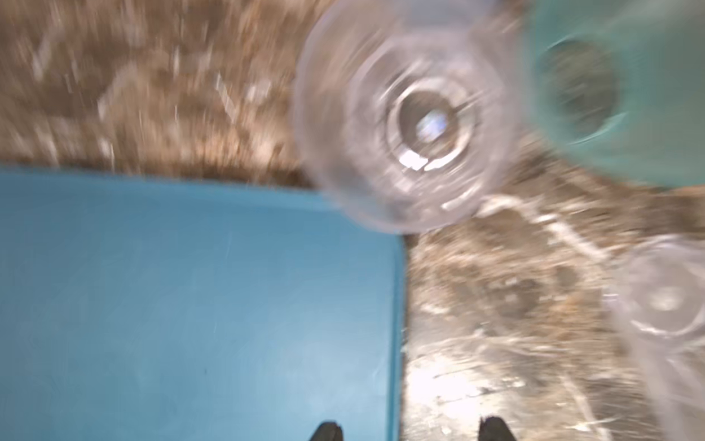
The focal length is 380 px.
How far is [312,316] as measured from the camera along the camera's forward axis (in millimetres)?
254

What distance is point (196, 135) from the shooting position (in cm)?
26.5

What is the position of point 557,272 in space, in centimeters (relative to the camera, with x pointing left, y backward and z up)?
(-12.1, -20.7, -2.9)

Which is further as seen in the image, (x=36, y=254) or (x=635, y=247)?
(x=36, y=254)

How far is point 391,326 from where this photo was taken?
9.44 inches

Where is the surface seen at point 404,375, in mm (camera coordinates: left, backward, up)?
(-36, -246, -95)

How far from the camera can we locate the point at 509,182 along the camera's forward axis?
20.8 cm

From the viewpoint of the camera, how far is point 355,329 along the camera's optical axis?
24.7cm

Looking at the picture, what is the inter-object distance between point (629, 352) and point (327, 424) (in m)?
0.202

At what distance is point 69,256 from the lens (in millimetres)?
304

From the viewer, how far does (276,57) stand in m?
0.240

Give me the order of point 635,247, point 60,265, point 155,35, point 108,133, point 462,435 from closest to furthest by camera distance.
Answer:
point 635,247 < point 462,435 < point 155,35 < point 108,133 < point 60,265

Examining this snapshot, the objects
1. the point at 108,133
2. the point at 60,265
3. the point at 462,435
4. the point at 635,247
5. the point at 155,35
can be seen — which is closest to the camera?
the point at 635,247

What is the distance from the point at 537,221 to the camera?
0.677 feet

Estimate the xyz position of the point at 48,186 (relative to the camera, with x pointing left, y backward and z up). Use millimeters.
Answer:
(205, -300, 22)

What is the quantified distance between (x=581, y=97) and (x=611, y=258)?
0.087 metres

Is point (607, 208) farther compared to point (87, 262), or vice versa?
point (87, 262)

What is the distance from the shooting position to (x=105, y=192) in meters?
0.287

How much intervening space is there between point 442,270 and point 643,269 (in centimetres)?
11.5

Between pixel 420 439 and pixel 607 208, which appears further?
pixel 420 439

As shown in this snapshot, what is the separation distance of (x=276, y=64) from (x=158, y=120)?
0.295 feet

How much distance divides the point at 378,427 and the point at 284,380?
0.230 ft

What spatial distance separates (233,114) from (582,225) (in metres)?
0.221
